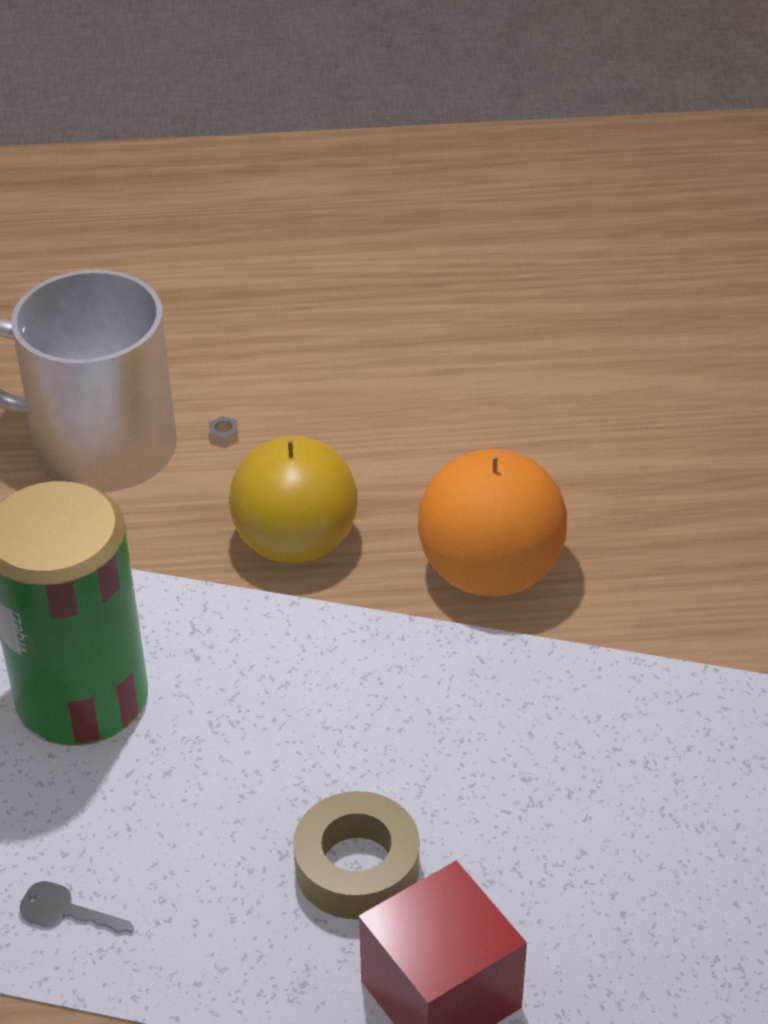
the key located at (62,906) vs the nut located at (226,429) nearer	the key
depth reading for the can located at (69,614)	859 millimetres
d(the nut located at (226,429), the key located at (62,906))	331 millimetres
the spot at pixel (442,473) distance from lens	977 millimetres
the spot at pixel (674,394) depth	1115 millimetres
estimated 3D distance, the spot at pixel (674,394) to the can located at (69,614)	420 millimetres
dist the spot at pixel (468,351) to the spot at pixel (39,512)	358 millimetres
